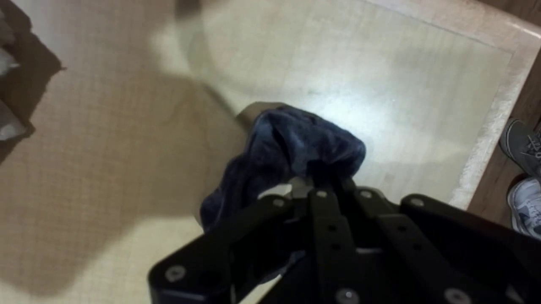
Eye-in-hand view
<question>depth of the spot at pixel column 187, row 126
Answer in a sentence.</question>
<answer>I'd estimate 169 mm.</answer>
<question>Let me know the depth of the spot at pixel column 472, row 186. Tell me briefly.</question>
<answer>Roughly 210 mm from the viewpoint.</answer>
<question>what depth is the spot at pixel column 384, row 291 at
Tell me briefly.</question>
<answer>81 mm from the camera.</answer>
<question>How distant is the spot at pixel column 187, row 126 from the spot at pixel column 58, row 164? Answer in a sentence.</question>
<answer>The distance is about 70 mm.</answer>
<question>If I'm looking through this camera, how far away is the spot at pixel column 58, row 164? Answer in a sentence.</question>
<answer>Its depth is about 163 mm.</answer>
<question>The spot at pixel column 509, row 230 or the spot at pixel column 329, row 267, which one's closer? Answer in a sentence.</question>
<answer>The spot at pixel column 329, row 267 is the nearer one.</answer>
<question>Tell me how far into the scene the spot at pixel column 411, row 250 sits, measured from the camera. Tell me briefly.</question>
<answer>Depth: 88 mm.</answer>
